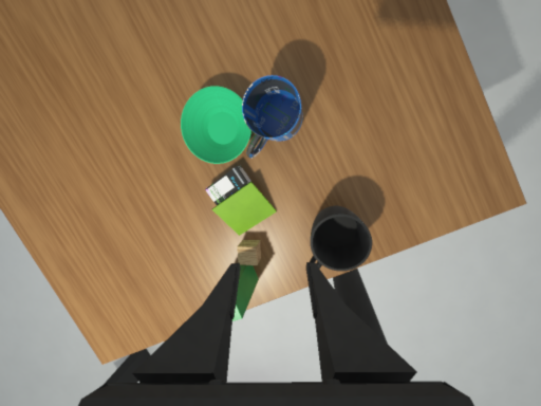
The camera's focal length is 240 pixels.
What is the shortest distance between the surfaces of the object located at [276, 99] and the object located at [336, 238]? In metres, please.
0.14 metres
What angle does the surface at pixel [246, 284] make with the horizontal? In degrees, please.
90°
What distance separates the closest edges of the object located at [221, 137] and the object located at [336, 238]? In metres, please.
0.17 metres
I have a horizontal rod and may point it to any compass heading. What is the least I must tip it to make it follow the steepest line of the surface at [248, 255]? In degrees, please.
0°
